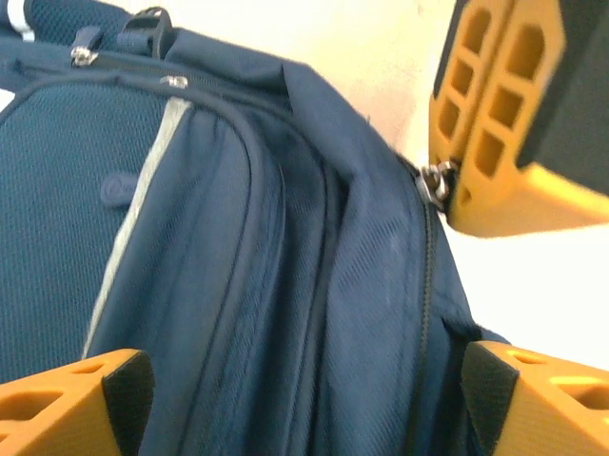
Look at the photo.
(1) How far does the camera sit from the point at (362, 237), in m?
Solution: around 0.096 m
(2) Give me the depth of the point at (341, 128). Answer in m.
Solution: around 0.108 m
(3) Camera-wise, the point at (605, 175) or the point at (368, 21), which is closer?
Solution: the point at (605, 175)
(4) Okay, the point at (578, 232) versus the point at (297, 154): which one's closer to the camera?
Solution: the point at (297, 154)
(5) Camera-to-point at (326, 131) range, in m?
Solution: around 0.110 m
